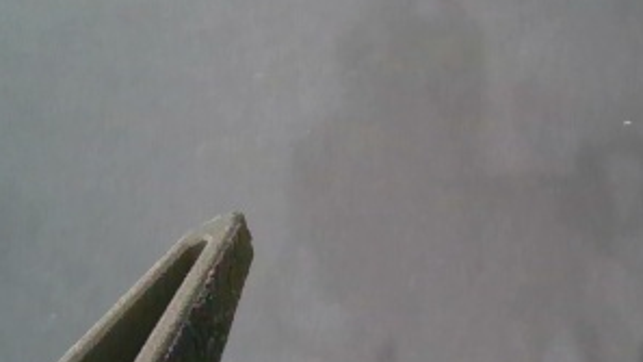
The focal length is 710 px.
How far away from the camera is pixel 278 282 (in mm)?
298

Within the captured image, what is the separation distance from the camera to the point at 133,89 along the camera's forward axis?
331 millimetres

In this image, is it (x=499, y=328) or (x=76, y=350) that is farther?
(x=499, y=328)

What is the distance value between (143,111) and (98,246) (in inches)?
2.39

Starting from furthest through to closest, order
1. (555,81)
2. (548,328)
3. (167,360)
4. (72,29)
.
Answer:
(72,29) → (555,81) → (548,328) → (167,360)

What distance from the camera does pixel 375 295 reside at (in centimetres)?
28.7

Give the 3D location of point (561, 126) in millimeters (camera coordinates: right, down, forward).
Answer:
(100, -23, 283)

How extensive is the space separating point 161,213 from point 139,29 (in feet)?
0.272

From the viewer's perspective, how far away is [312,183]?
0.996ft

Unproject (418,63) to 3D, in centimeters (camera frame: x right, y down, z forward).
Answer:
(4.2, -4.9, 30.3)

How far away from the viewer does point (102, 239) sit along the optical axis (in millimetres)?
319

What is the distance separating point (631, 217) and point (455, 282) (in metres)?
0.076

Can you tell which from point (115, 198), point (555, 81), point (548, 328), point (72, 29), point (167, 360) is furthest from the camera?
point (72, 29)

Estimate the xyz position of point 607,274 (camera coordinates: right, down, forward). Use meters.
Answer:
(0.115, 0.037, 0.266)

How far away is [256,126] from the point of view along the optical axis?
0.315m

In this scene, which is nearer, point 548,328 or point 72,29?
point 548,328

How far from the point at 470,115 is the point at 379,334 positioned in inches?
3.88

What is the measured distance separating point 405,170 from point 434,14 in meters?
0.069

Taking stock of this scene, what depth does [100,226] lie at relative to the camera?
321mm

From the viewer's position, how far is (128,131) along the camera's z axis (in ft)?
1.075

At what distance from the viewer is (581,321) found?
264 millimetres

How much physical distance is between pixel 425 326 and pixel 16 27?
225 millimetres

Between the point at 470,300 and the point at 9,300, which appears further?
the point at 9,300
